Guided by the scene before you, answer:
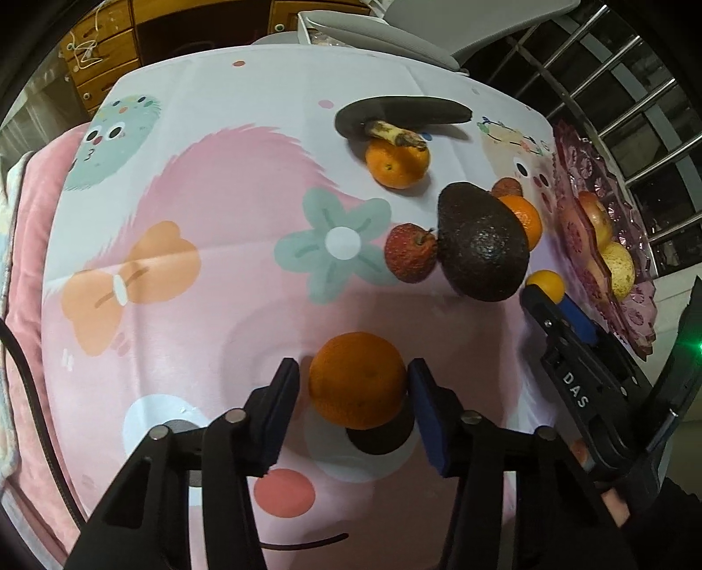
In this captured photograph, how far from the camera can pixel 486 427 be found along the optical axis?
0.070 m

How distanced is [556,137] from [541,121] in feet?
0.890

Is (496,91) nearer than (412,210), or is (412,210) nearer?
(412,210)

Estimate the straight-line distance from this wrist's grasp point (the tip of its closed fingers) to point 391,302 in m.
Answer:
0.048

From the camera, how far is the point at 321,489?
0.402ft

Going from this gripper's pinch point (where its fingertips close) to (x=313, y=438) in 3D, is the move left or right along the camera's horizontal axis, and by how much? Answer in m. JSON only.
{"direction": "left", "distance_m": 0.019}

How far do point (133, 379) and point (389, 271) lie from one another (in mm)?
164

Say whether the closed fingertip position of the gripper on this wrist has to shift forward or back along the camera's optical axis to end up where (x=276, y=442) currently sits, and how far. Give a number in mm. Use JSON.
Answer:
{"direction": "back", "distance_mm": 51}

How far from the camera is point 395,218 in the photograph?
17.0cm

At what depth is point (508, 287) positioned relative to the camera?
5.25 inches

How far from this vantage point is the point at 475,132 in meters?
0.224

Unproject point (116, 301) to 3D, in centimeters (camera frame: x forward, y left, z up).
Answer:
(11.5, 13.7, -0.2)

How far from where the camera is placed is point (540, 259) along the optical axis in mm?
203

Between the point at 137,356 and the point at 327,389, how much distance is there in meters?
0.108

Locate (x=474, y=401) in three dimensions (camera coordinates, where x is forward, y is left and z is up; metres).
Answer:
(0.156, -0.083, -0.069)

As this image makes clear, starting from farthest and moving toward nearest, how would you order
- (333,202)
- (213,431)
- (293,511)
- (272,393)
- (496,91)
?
1. (496,91)
2. (333,202)
3. (293,511)
4. (272,393)
5. (213,431)

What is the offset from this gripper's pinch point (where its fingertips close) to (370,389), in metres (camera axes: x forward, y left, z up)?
(-0.023, -0.009, -0.003)

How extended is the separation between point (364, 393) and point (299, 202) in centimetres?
11.5

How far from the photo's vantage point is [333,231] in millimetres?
157

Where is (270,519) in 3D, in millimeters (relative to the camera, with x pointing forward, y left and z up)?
(111, 45, -127)

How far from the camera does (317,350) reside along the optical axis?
0.140m

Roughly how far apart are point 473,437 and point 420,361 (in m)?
0.049

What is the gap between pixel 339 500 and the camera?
0.123 meters

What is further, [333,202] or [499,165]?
[499,165]

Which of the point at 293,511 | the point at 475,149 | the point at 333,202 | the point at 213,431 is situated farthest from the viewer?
the point at 475,149

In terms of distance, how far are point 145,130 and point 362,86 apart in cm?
19.8

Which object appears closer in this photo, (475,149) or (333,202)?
(333,202)
